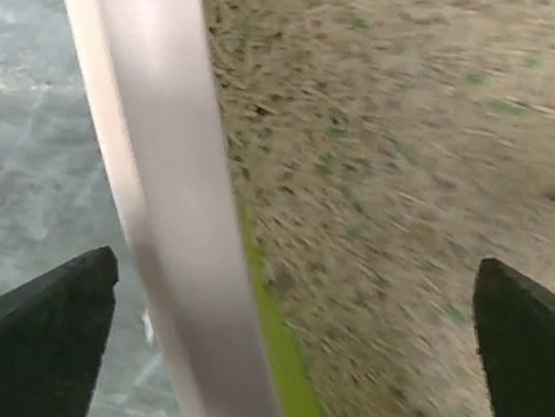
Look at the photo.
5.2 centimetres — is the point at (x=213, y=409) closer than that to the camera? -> No
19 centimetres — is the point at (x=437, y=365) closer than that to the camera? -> No
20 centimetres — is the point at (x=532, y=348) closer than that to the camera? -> Yes
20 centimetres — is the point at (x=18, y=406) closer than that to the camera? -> Yes
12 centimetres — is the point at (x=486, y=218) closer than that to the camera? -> No
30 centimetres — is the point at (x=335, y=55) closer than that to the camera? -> Yes
